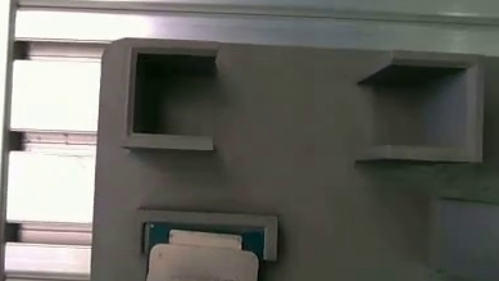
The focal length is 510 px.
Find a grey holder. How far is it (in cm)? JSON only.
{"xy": [426, 94], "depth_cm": 20.7}
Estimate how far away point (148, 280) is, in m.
0.199
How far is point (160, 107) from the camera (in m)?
0.216
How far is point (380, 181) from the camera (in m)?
0.214
